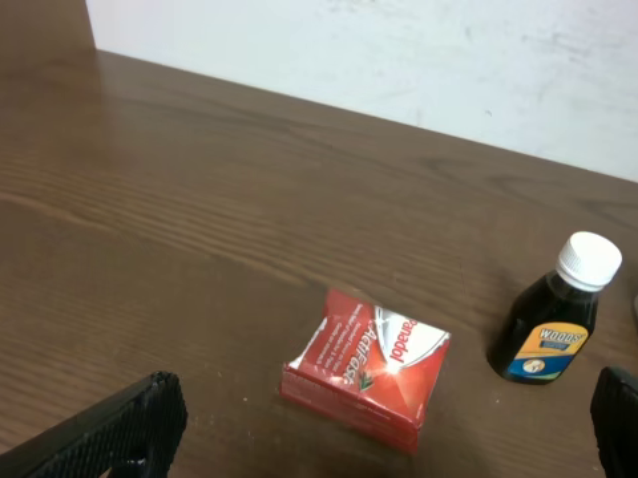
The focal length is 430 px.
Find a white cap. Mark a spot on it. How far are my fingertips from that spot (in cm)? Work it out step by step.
Where the fingertips would meet: at (373, 392), depth ≈ 9.5 cm
White cap: at (589, 259), depth ≈ 23.3 cm
Forward = object depth − fingertip depth = 23.3 − 9.5 = 13.8 cm
Right of the fingertips ≈ 11.6 cm
Down from the fingertips ≈ -2.3 cm
Straight-line distance = √(forward² + right² + down²) = √(13.8² + 11.6² + (-2.3)²) = 18.2 cm
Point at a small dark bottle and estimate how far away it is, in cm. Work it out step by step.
Location: (548, 331)
Opposite edges: (527, 289), (591, 332)
Size in pixels = √((591 − 527)² + (332 − 289)²) = 77 px
True size ≈ 4.5 cm
Depth = focal length × true size ÷ size in pixels = 430 × 4.5 ÷ 77 = 25.1 cm
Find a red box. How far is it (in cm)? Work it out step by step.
Location: (362, 376)
Opposite edges: (308, 346), (429, 393)
Size in pixels = √((429 − 308)² + (393 − 346)²) = 130 px
True size ≈ 7.4 cm
Depth = focal length × true size ÷ size in pixels = 430 × 7.4 ÷ 130 = 24.5 cm
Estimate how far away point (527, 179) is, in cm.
53.8
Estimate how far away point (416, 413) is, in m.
0.233
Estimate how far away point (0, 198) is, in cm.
36.2
